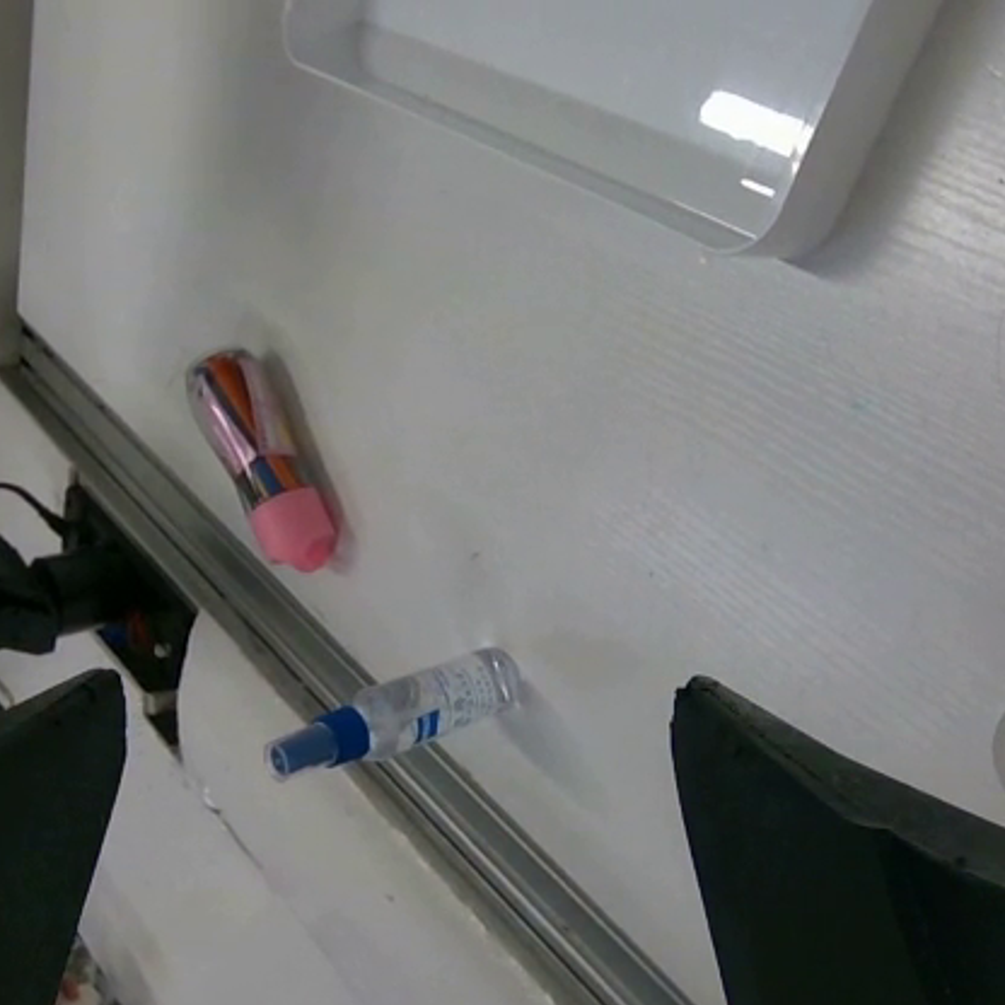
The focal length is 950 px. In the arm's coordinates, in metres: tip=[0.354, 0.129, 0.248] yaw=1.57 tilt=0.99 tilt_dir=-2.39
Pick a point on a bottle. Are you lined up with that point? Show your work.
Bottle: pixel (402, 713)
Where the gripper would land, going straight down: (932, 528)
Offset right in the picture ≈ -0.181 m
Offset up in the picture ≈ -0.096 m
Picture right, in the arm's axes = (cos(yaw), sin(yaw)) = (cos(1.57), sin(1.57)) = (0.001, 1.000)
Picture up, in the arm's axes = (-sin(yaw), cos(yaw)) = (-1.000, 0.001)
Move = offset right · picture right + offset up · picture up = -0.181 · (0.001, 1.000) + (-0.096) · (-1.000, 0.001) = (0.096, -0.181) m
Goal = tip + move = (0.354, 0.129) + (0.096, -0.181) = (0.450, -0.052) m
Length of the move = √(0.096² + (-0.181)²) = 0.205 m
Lined up (within 0.02 m)? 0.205 ≥ 0.02, so no
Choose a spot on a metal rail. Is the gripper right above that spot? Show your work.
Metal rail: pixel (607, 984)
Where the gripper would land, going straight down: (932, 528)
Offset right in the picture ≈ -0.124 m
Offset up in the picture ≈ -0.239 m
Picture right, in the arm's axes = (cos(yaw), sin(yaw)) = (cos(1.57), sin(1.57)) = (0.001, 1.000)
Picture up, in the arm's axes = (-sin(yaw), cos(yaw)) = (-1.000, 0.001)
Move = offset right · picture right + offset up · picture up = -0.124 · (0.001, 1.000) + (-0.239) · (-1.000, 0.001) = (0.239, -0.124) m
Goal = tip + move = (0.354, 0.129) + (0.239, -0.124) = (0.593, 0.005) m
Length of the move = √(0.239² + (-0.124)²) = 0.269 m
Lined up (within 0.02 m)? 0.269 ≥ 0.02, so no
